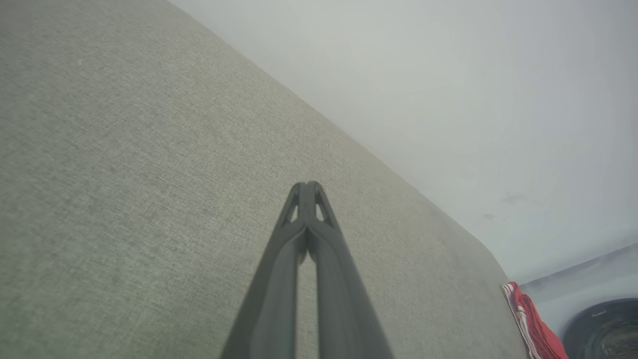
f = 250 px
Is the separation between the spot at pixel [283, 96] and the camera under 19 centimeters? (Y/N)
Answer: N
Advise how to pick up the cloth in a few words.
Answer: pinch a loose fold and lift gently
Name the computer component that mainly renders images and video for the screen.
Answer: the graphics card (GPU)
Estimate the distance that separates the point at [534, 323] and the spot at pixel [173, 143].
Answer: 63.7 centimeters
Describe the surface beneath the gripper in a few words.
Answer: a plain grey, speckled surface
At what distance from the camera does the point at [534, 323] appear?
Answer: 42.3 centimeters
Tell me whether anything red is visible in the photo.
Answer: Yes, there is a red item with white stripes at the right edge.
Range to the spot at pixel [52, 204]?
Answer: 13.1 centimeters
